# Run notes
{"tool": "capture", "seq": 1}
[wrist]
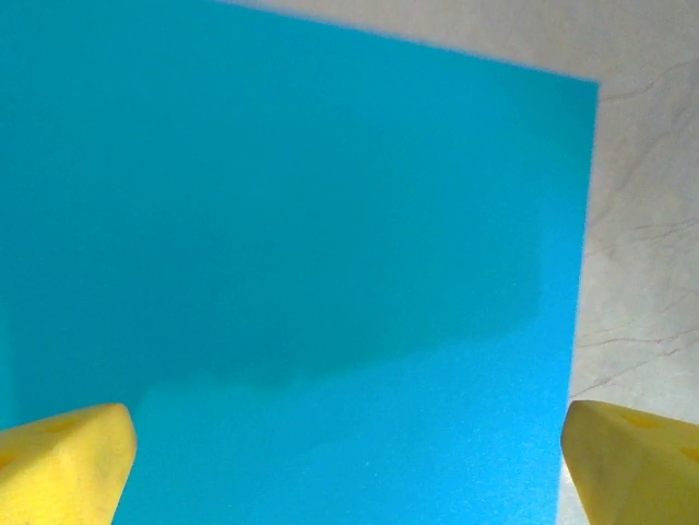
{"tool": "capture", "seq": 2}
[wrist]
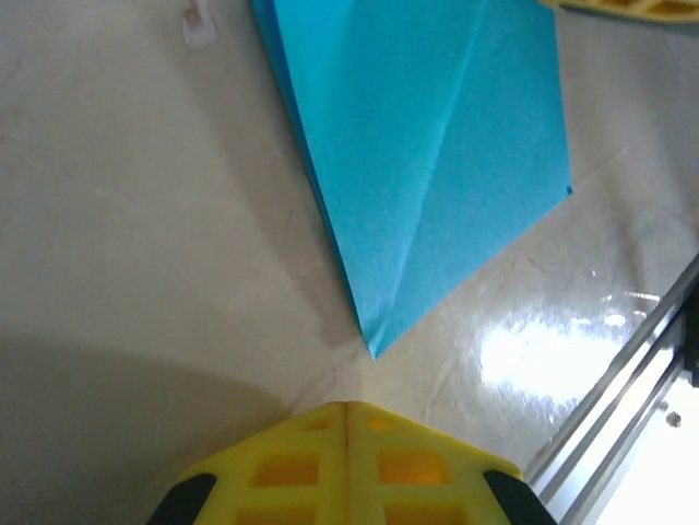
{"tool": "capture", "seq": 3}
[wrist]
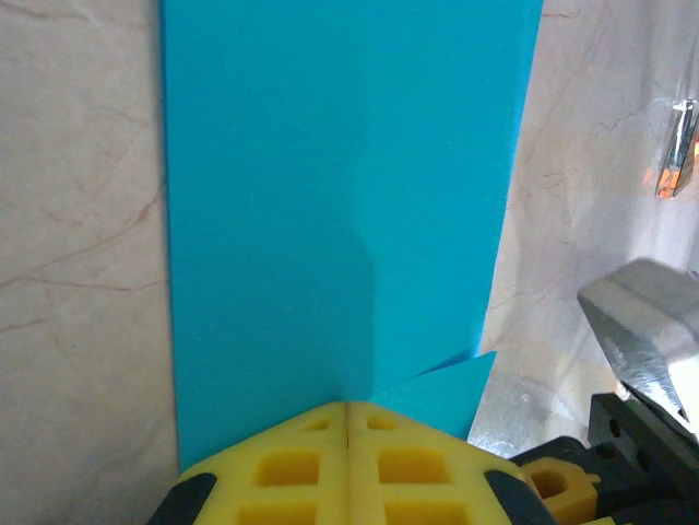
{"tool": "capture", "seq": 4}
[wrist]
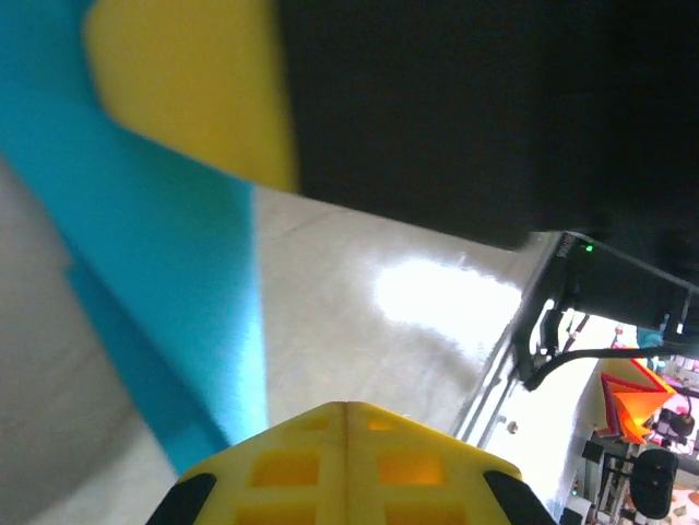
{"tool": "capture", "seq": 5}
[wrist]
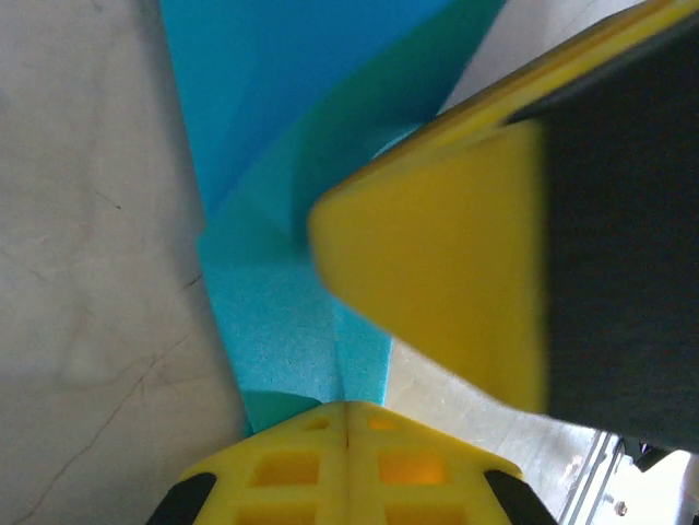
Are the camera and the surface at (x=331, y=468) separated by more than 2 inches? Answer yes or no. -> yes
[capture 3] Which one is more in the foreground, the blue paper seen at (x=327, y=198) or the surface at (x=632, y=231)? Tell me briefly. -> Closer: the blue paper seen at (x=327, y=198)
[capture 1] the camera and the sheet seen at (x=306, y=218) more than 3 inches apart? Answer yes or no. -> yes
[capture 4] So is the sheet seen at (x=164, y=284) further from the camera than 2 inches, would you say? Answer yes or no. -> yes
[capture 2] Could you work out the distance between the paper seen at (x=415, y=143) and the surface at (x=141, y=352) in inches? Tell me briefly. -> They're about 2.8 inches apart.
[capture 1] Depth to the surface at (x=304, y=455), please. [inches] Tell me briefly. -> It's roughly 5.1 inches from the lens.
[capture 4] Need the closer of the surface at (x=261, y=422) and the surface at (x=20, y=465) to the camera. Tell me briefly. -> Should be the surface at (x=20, y=465).
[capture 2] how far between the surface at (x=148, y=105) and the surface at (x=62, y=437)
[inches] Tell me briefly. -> They're about 2.0 inches apart.
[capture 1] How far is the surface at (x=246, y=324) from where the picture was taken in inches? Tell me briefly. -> The camera is 4.8 inches from the surface at (x=246, y=324).
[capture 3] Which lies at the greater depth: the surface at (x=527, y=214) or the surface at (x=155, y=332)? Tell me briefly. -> That's the surface at (x=527, y=214).
